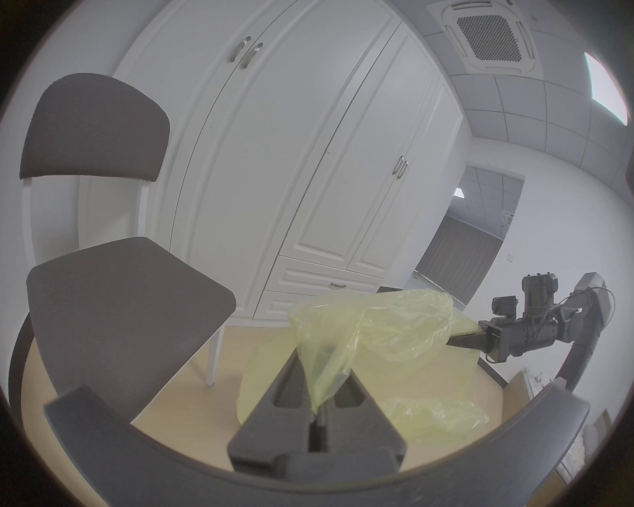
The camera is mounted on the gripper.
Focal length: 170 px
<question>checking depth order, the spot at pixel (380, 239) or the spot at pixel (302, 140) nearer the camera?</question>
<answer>the spot at pixel (302, 140)</answer>
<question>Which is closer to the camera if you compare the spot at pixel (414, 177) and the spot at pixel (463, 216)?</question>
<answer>the spot at pixel (414, 177)</answer>
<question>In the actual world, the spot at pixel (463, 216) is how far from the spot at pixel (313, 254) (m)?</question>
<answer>about 6.668 m</answer>
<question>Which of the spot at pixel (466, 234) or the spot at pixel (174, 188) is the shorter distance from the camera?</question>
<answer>the spot at pixel (174, 188)</answer>
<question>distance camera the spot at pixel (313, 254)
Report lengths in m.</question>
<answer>about 0.767 m</answer>
